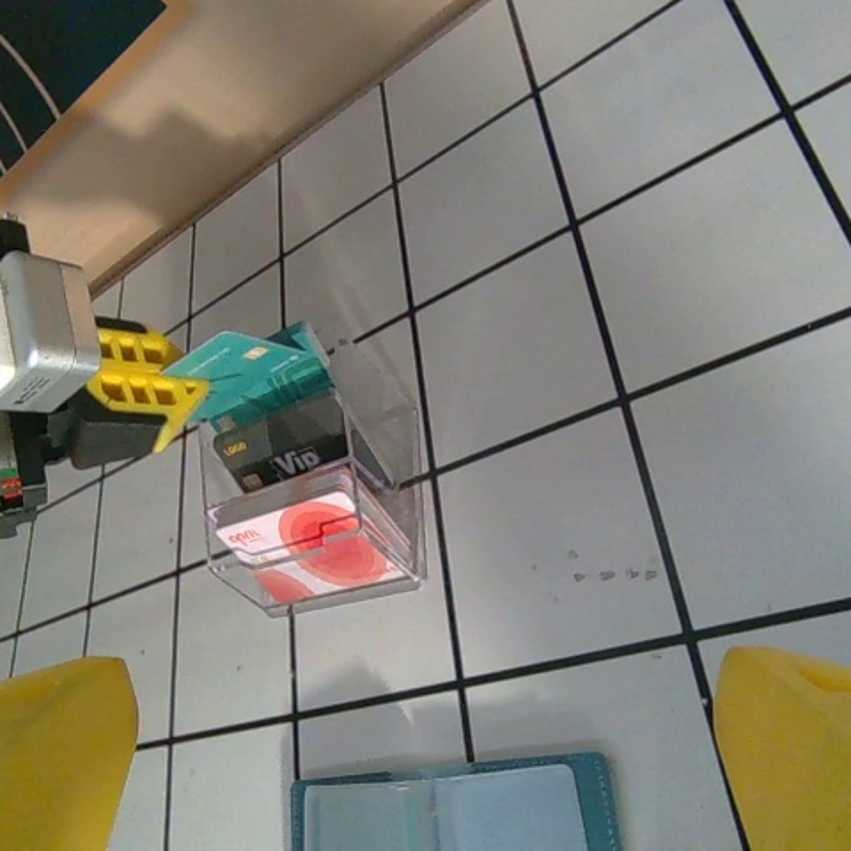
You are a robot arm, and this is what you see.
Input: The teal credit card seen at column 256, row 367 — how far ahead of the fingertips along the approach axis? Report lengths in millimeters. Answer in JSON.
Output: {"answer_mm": 244}
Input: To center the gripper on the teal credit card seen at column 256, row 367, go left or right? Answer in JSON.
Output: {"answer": "left"}
